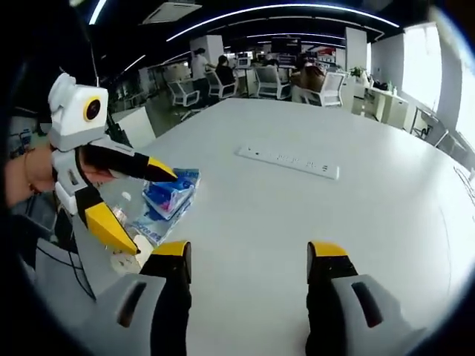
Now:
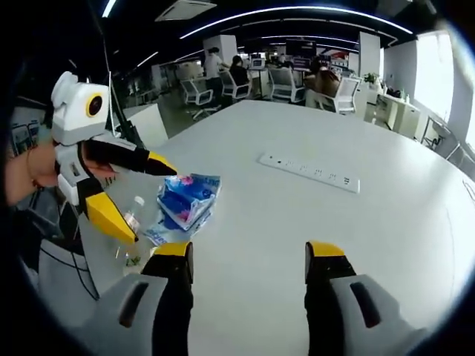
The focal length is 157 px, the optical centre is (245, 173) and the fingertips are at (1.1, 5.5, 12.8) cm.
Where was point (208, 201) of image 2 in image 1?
[188, 191]
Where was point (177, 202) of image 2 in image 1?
[160, 194]
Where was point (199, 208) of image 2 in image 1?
[179, 198]
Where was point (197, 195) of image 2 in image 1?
[177, 186]
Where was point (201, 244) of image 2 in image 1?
[190, 237]
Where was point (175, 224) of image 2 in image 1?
[158, 215]
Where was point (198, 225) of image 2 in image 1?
[178, 214]
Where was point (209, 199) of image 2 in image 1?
[188, 189]
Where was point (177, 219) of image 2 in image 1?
[160, 210]
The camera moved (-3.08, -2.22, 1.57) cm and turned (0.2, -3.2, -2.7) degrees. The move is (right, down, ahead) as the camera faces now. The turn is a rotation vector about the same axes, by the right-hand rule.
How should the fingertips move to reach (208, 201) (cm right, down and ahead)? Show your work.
In image 1: (188, 191)
Lens distortion: small
Without the rotation = (188, 191) rotated by (-0.2, 3.2, 2.7) degrees = (197, 189)
Disparity in y = 189 - 201 = -12 px
Pixels from centre = 189 - 173 = 16 px
Depth = (focal length * move down - pixels from centre * move ahead) / disparity = (157 * (-2.22) - 16 * 1.57) / (-12) = (-348.54 - 25.12) / (-12) = -373.66 / (-12) = 31.1 cm
Right of the camera: about -7.5 cm
Down from the camera: about 5.8 cm
Offset = (right, down, depth) - fingertips = (-7.5, 5.8, 31.1) - (1.1, 5.5, 12.8) = (-8.6, 0.3, 18.3) cm
Between the fingers? no
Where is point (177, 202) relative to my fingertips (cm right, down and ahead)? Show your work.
In image 1: (160, 194)
Lens distortion: large, but it mostly cancels out here
Without the rotation = (160, 194) rotated by (-0.2, 3.2, 2.7) degrees = (170, 190)
Disparity in y = 190 - 202 = -12 px
Pixels from centre = 190 - 173 = 17 px
Depth = (focal length * move down - pixels from centre * move ahead) / disparity = (157 * (-2.22) - 17 * 1.57) / (-12) = (-348.54 - 26.69) / (-12) = -375.23 / (-12) = 31.3 cm
Right of the camera: about -14.6 cm
Down from the camera: about 6.3 cm
Offset = (right, down, depth) - fingertips = (-14.6, 6.3, 31.3) - (1.1, 5.5, 12.8) = (-15.7, 0.8, 18.5) cm
Between the fingers? no
